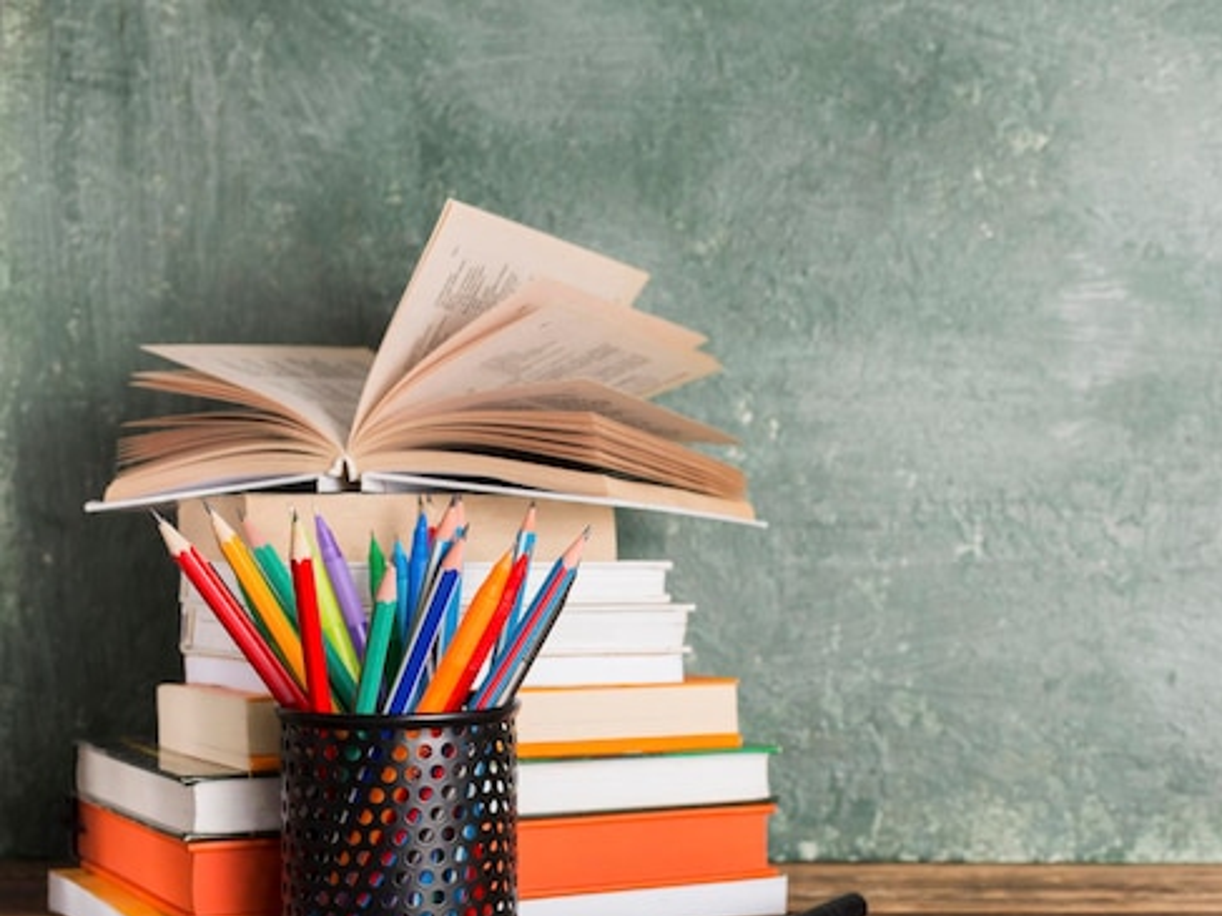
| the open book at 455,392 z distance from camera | 103.8cm |
